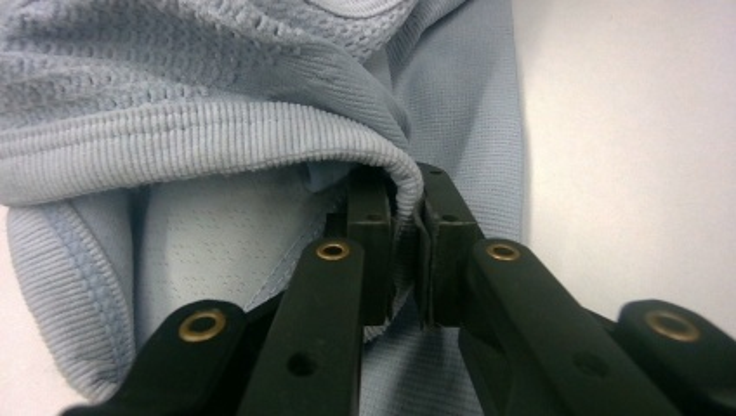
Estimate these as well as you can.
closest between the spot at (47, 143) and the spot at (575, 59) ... the spot at (47, 143)
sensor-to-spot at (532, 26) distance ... 14 centimeters
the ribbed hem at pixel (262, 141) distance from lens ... 9 centimeters
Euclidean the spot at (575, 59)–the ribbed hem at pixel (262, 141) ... 12 centimeters
